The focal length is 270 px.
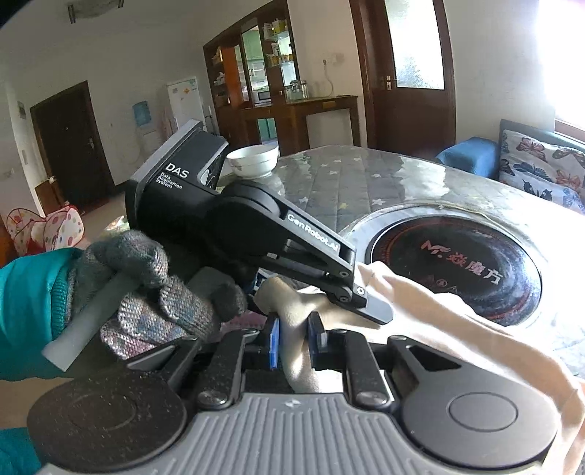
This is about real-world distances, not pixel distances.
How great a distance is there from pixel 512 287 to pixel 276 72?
3525 mm

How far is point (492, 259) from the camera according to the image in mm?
290

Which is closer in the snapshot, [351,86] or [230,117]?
[351,86]

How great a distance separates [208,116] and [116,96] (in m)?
1.674

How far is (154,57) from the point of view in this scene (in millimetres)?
3131

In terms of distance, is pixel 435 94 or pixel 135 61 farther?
pixel 135 61

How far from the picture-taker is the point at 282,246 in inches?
6.53

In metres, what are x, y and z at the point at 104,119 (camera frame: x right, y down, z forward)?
(-3.005, -2.126, 3.140)

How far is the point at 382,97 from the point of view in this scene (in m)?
2.101

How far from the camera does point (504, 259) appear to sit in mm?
283

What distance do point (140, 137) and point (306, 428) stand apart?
15.644ft

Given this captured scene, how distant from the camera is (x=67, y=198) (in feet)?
10.674

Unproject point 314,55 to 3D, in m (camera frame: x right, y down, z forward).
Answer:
(0.214, -1.999, 2.211)

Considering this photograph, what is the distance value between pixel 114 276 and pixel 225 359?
118mm

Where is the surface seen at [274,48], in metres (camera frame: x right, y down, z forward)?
(-0.236, -2.564, 2.691)

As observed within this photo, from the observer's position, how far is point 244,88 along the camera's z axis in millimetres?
3807

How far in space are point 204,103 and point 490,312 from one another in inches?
187.31

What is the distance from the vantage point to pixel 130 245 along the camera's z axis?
0.461ft

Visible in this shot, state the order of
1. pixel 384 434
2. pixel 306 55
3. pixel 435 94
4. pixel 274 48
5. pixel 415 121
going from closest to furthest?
1. pixel 384 434
2. pixel 435 94
3. pixel 415 121
4. pixel 306 55
5. pixel 274 48

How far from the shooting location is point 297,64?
2.422m

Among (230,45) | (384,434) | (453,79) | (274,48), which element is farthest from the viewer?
(230,45)

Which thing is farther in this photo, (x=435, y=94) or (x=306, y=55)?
(x=306, y=55)

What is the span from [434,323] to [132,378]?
0.745 feet
